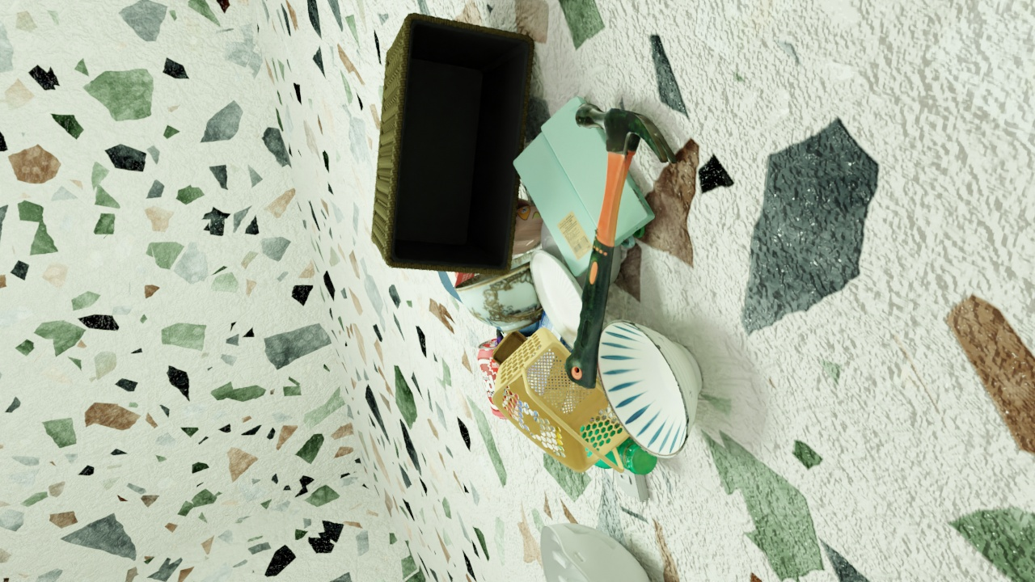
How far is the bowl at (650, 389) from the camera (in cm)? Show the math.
Edges: (650, 328), (650, 453)
Actual size ≈ 15.3 cm
Size in pixels = 453 - 328 = 125 px
Focal length ≈ 740 px
Depth = focal length × actual size / size in pixels = 740 × 15.3 / 125 = 90.6 cm
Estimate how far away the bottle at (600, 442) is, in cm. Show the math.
Edges: (565, 464), (656, 463)
Actual size ≈ 13.4 cm
Size in pixels = √((656 - 565)² + (464 - 463)²) = 91 px
Depth = focal length × actual size / size in pixels = 740 × 13.4 / 91 = 109.0 cm
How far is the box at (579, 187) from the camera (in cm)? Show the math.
Edges: (543, 124), (618, 245)
Actual size ≈ 17.8 cm
Size in pixels = √((618 - 543)² + (245 - 124)²) = 142 px
Depth = focal length × actual size / size in pixels = 740 × 17.8 / 142 = 92.8 cm
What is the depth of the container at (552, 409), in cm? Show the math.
Edges: (516, 349), (622, 470)
Actual size ≈ 21.9 cm
Size in pixels = √((622 - 516)² + (470 - 349)²) = 161 px
Depth = focal length × actual size / size in pixels = 740 × 21.9 / 161 = 100.7 cm
